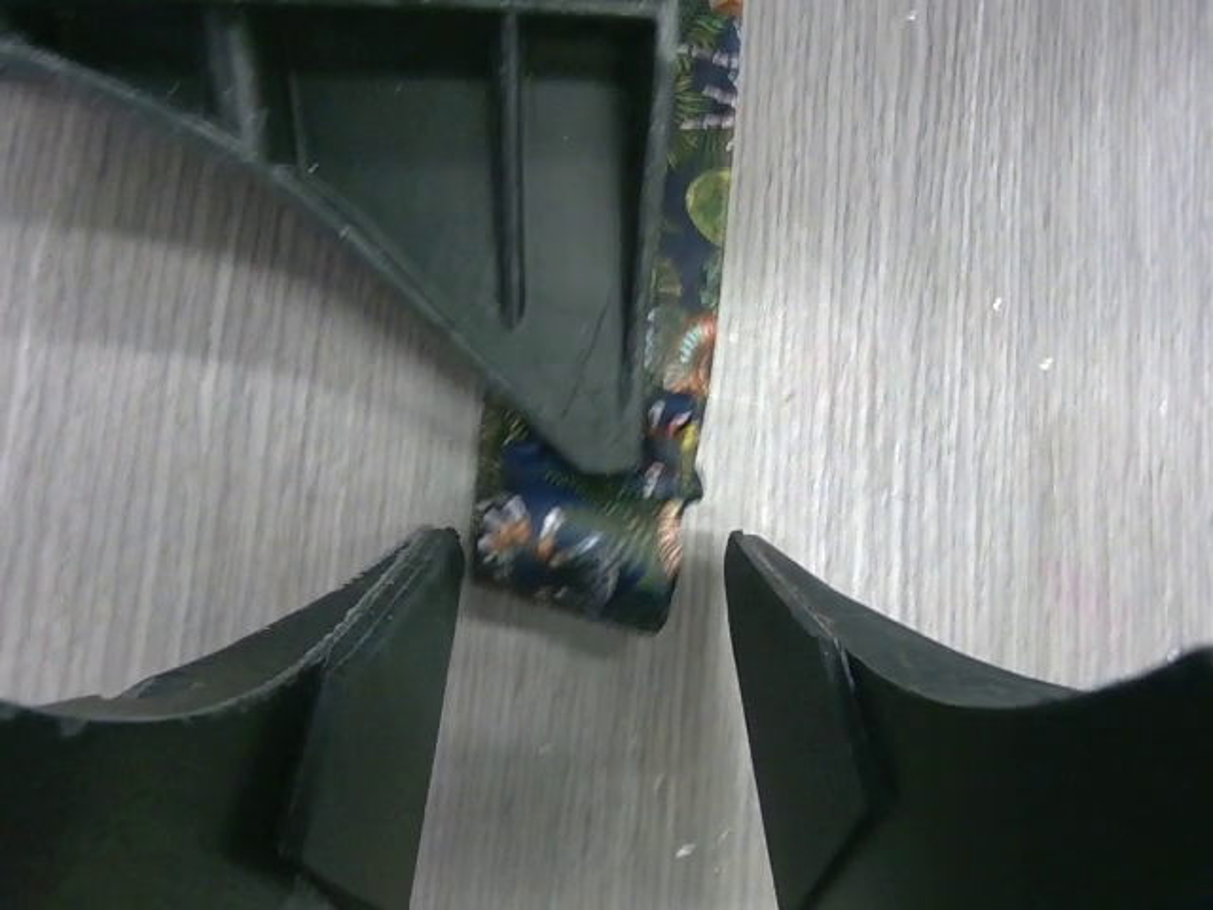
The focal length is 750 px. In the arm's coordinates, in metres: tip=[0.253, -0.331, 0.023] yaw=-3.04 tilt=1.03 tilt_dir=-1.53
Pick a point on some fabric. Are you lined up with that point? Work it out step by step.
Fabric: at (565, 539)
Spot straight below the gripper: (591, 550)
Error right in the picture ≈ -0.005 m
Error up in the picture ≈ 0.002 m
Picture right, in the arm's axes = (cos(yaw), sin(yaw)) = (cos(-3.04), sin(-3.04)) = (-0.995, -0.101)
Picture up, in the arm's axes = (-sin(yaw), cos(yaw)) = (0.101, -0.995)
Move = error right * picture right + error up * picture up = -0.005 * (-0.995, -0.101) + 0.002 * (0.101, -0.995) = (0.005, -0.001) m
Target = tip + move = (0.253, -0.331) + (0.005, -0.001) = (0.258, -0.332) m
Length of the move = sqrt(0.005^2 + (-0.001)^2) = 0.005 m
Lined up (within 0.02 m)? 0.005 < 0.02, so yes
